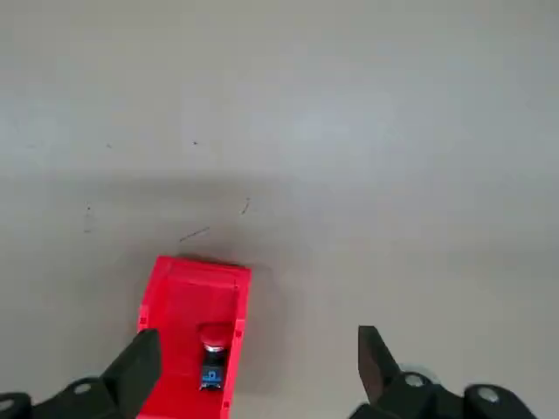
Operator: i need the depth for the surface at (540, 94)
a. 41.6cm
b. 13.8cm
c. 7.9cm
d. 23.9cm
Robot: a
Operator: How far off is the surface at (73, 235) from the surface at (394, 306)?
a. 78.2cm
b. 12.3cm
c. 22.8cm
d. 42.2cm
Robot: d
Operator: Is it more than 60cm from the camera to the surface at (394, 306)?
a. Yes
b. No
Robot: b
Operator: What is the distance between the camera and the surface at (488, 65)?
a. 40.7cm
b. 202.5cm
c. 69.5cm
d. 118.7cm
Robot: a
